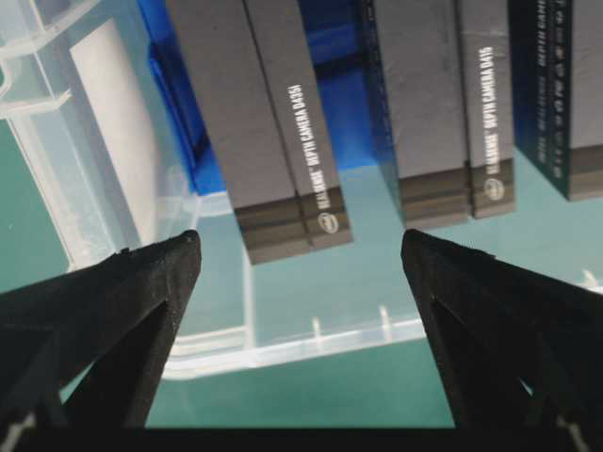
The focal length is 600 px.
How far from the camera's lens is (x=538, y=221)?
299 millimetres

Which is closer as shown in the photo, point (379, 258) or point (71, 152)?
point (71, 152)

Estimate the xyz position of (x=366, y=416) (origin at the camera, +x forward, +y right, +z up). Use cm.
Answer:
(50.4, 6.3, -16.4)

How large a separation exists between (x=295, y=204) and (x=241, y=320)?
0.194 ft

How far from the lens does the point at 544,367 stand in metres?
0.088

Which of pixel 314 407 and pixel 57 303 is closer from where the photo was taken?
pixel 57 303

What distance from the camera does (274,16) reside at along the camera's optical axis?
24.1 cm

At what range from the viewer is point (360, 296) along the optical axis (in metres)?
0.273

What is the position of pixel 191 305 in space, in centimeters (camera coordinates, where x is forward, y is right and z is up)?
(29.1, -4.9, -4.1)

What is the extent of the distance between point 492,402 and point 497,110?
0.563ft

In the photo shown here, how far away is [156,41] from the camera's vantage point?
12.33 inches

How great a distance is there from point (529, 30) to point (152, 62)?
186mm

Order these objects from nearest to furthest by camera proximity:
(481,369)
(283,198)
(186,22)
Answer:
(481,369) < (186,22) < (283,198)

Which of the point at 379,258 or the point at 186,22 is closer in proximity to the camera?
the point at 186,22

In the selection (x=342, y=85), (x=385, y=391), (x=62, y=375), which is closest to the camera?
(x=62, y=375)

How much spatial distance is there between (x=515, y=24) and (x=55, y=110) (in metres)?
0.222

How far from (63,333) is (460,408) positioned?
8.0 centimetres

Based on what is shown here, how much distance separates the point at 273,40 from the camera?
246 millimetres

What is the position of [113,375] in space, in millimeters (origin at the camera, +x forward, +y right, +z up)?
(131, -39, -34)

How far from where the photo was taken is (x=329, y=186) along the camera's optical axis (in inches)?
10.95

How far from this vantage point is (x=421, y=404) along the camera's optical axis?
49.9 cm

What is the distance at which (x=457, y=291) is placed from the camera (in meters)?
0.120

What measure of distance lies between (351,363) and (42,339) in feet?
1.320
